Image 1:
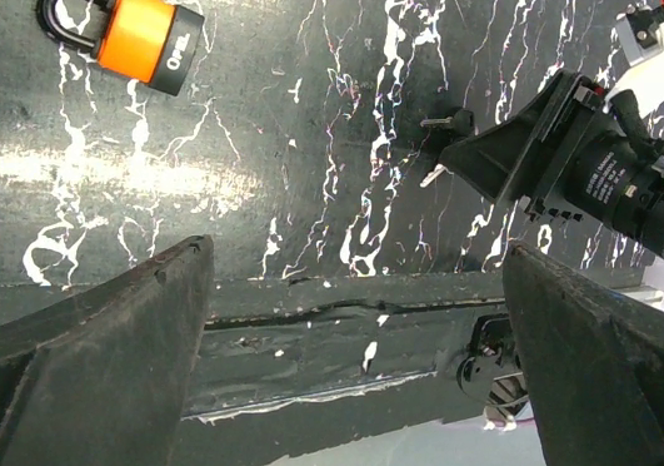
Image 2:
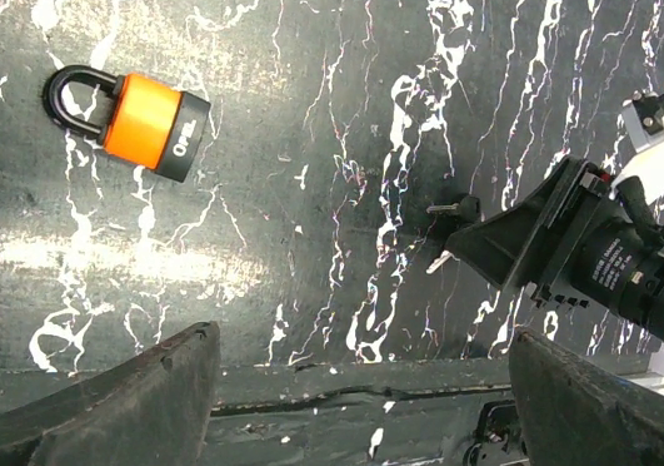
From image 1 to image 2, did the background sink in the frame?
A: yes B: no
A
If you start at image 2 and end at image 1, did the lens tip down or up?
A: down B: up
A
